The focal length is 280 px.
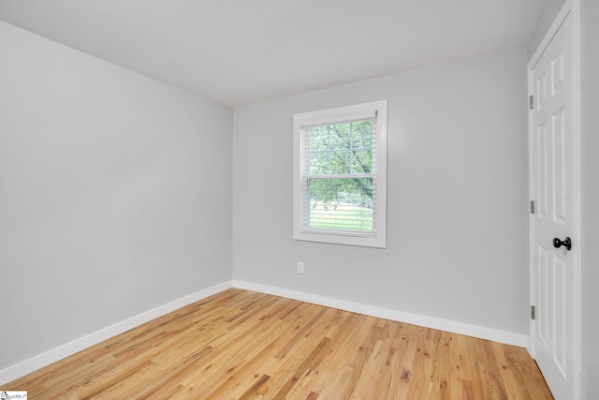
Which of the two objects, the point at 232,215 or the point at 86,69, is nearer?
the point at 86,69

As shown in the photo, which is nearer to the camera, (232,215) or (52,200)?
(52,200)

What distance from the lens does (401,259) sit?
2752 mm

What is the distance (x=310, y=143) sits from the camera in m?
3.33

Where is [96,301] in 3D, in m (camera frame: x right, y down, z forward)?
(-1.71, 0.85, 2.37)

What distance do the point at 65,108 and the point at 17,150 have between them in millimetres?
463

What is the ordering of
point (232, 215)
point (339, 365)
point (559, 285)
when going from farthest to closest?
1. point (232, 215)
2. point (339, 365)
3. point (559, 285)

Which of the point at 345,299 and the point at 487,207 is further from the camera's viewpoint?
the point at 345,299

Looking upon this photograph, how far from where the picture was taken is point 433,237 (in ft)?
8.55

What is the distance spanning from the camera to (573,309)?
140 cm

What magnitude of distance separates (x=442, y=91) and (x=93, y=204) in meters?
3.20

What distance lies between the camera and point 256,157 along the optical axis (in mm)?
3619

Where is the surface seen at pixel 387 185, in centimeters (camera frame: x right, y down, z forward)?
(88, -15, 281)

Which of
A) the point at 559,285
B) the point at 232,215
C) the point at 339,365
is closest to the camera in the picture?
the point at 559,285

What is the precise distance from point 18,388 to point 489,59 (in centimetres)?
420

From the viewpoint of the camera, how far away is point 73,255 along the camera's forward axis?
2.23m

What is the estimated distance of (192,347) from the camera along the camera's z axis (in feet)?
7.52

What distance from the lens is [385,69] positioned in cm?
266

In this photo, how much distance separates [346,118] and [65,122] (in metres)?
2.49

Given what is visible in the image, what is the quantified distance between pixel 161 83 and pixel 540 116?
10.8 ft

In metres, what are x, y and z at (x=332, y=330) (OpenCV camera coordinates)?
(0.31, 1.20, 2.59)

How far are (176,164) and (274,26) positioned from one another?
179cm

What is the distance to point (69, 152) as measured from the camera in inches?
87.0
